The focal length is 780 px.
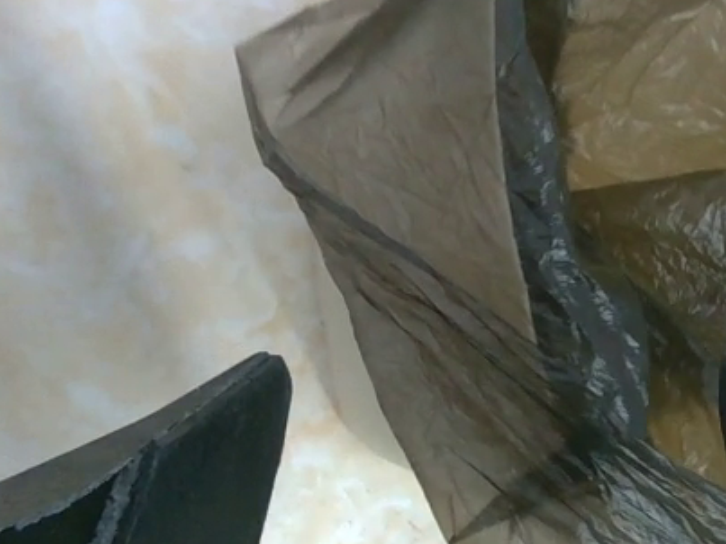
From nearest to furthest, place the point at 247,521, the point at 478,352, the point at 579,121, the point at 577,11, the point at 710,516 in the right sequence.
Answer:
the point at 247,521
the point at 710,516
the point at 478,352
the point at 577,11
the point at 579,121

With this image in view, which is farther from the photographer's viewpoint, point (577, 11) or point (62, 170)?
point (62, 170)

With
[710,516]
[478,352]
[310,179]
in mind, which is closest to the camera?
[710,516]

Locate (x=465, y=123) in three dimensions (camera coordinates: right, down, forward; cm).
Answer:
(2.5, -3.6, 18.8)

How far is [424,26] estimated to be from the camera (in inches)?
7.98

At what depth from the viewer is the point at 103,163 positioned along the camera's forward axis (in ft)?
1.370

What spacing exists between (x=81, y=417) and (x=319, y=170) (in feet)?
0.780

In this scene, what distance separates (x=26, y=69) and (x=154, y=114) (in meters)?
0.061

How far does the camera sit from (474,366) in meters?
0.190

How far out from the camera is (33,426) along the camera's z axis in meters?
0.394

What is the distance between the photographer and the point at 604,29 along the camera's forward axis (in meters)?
0.267

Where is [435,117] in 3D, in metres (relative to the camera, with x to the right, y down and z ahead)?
(0.019, -0.039, 0.195)

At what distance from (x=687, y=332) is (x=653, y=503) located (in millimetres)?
129

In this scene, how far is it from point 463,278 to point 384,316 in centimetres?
3.5

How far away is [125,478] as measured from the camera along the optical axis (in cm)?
9.2

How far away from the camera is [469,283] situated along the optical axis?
7.29 inches

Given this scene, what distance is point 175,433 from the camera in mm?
106

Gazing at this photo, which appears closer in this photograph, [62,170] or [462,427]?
[462,427]

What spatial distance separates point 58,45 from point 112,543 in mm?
380

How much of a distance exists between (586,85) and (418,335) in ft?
0.504

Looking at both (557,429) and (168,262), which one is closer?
(557,429)

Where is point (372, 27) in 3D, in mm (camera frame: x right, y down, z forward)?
(3, -68, 218)

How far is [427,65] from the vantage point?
0.655ft
